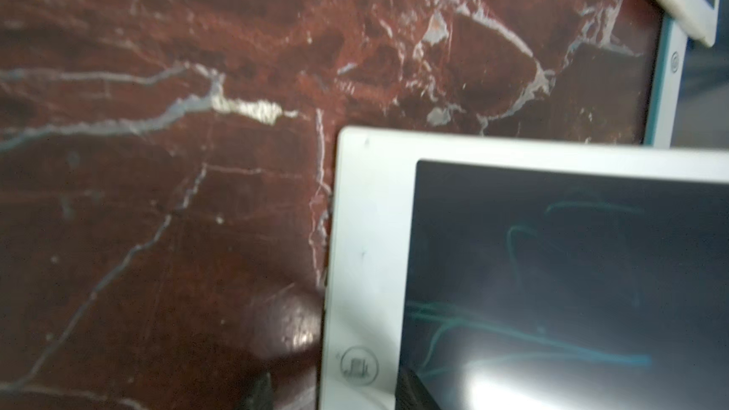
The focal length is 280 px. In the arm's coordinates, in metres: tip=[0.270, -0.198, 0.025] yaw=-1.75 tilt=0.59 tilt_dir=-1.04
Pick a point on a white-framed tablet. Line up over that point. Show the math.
White-framed tablet: at (597, 360)
Spot straight below the gripper: (325, 369)
Gap right in the picture ≈ 0.077 m
Gap up in the picture ≈ 0.007 m
Picture right, in the arm's axes = (cos(yaw), sin(yaw)) = (cos(-1.75), sin(-1.75)) = (-0.178, -0.984)
Picture up, in the arm's axes = (-sin(yaw), cos(yaw)) = (0.984, -0.178)
Move = gap right × picture right + gap up × picture up = 0.077 × (-0.178, -0.984) + 0.007 × (0.984, -0.178) = (-0.007, -0.077) m
Goal = tip + move = (0.270, -0.198) + (-0.007, -0.077) = (0.263, -0.275) m
Distance to move = √((-0.007)² + (-0.077)²) = 0.077 m
Already lined up (within 0.02 m)? 0.077 ≥ 0.02, so no
